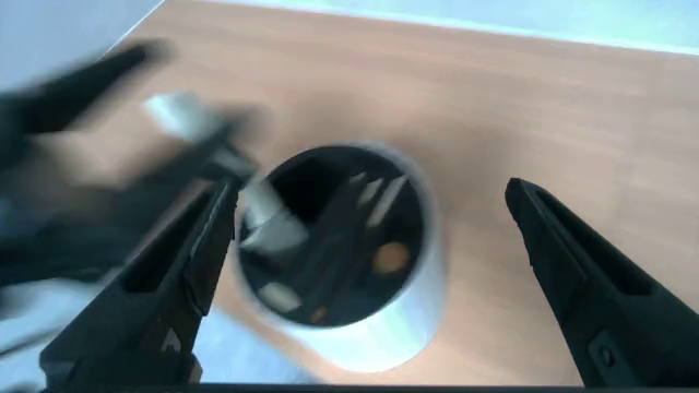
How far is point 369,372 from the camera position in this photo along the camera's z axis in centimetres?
39.1

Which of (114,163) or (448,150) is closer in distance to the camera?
(448,150)

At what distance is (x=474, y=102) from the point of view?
21.37 inches

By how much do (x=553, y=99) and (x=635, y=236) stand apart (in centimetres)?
21.9

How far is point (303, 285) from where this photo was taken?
0.777ft

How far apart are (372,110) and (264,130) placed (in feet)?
0.64

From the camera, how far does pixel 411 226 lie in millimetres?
237

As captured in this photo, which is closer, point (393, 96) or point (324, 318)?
point (324, 318)

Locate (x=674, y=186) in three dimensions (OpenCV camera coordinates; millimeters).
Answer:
(375, -11, 405)

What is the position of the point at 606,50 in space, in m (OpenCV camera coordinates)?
(0.388, -0.218, 0.530)

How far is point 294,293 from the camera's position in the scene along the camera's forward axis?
0.775 feet

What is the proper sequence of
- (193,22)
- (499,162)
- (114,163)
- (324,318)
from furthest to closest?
(193,22) → (114,163) → (499,162) → (324,318)

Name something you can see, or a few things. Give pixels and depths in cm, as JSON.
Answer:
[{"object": "white handle", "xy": [268, 218], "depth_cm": 26.8}, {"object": "holder", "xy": [350, 273], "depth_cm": 23.3}]

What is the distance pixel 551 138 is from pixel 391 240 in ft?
1.18

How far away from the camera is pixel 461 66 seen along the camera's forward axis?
23.28 inches

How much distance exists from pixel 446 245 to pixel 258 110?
16.89 inches

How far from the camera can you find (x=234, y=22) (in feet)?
2.88

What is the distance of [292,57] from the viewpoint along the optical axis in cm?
73.2
